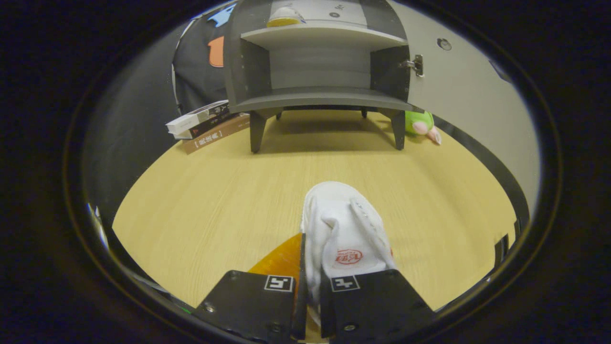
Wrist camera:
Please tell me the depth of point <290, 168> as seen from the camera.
I'd say 28.4 cm.
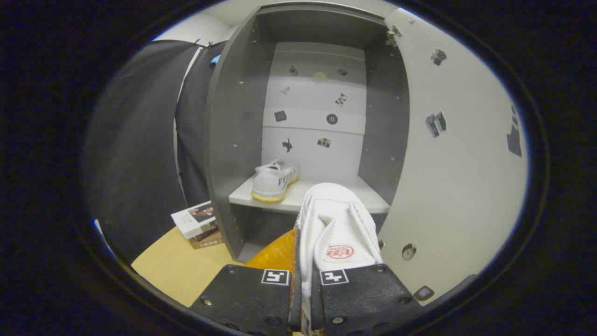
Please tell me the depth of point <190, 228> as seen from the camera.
I'd say 39.3 cm.
